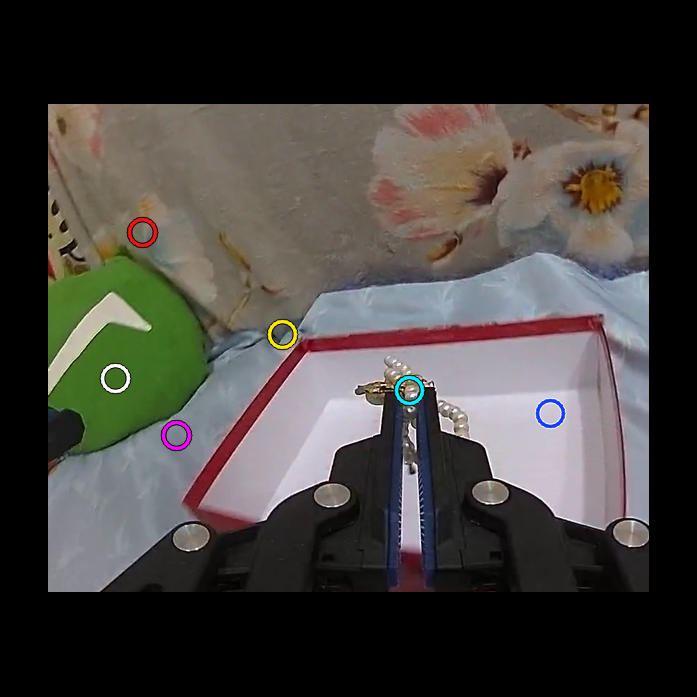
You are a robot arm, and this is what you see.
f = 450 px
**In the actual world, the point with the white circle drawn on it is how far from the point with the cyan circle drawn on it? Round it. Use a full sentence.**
Taking depth into account, the point with the white circle drawn on it and the point with the cyan circle drawn on it are 0.61 metres apart.

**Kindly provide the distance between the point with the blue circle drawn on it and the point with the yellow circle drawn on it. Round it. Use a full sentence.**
The distance of the point with the blue circle drawn on it from the point with the yellow circle drawn on it is about 0.44 metres.

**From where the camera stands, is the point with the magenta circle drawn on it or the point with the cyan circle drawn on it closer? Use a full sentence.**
Between the point with the magenta circle drawn on it and the point with the cyan circle drawn on it, the lens is nearest to the point with the cyan circle drawn on it.

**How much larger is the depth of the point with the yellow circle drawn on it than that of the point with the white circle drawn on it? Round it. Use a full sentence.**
The range offset of the point with the yellow circle drawn on it beyond the point with the white circle drawn on it is 0.10 metres.

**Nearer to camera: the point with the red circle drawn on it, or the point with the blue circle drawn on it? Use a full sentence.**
Looking at the point with the red circle drawn on it and the point with the blue circle drawn on it, what sits nearer the lens is the point with the blue circle drawn on it.

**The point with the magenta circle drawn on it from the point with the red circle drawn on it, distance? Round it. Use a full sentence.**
The actual distance between the point with the magenta circle drawn on it and the point with the red circle drawn on it is close to 0.31 metres.

